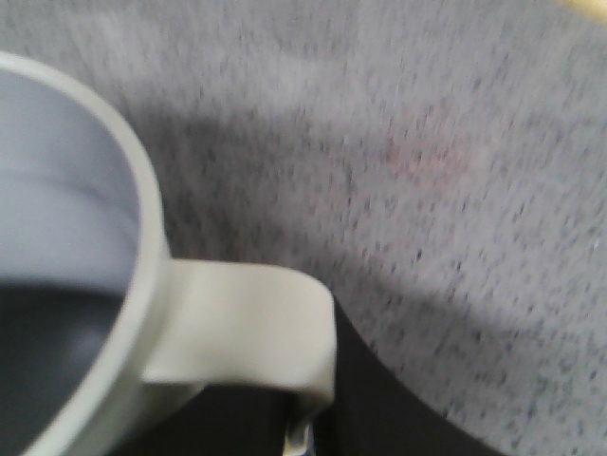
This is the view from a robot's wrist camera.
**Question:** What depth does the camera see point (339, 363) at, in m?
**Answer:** 0.081 metres

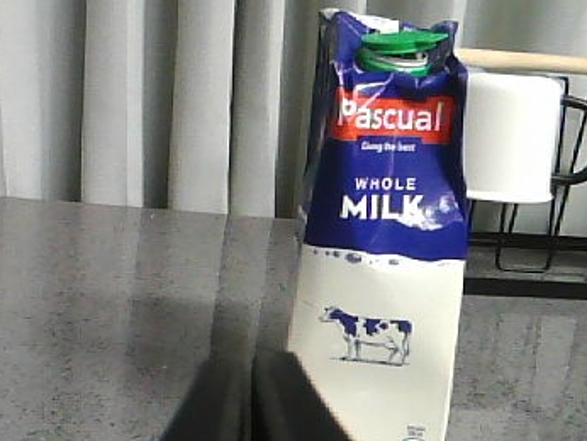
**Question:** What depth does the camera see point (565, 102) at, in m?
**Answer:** 0.613 metres

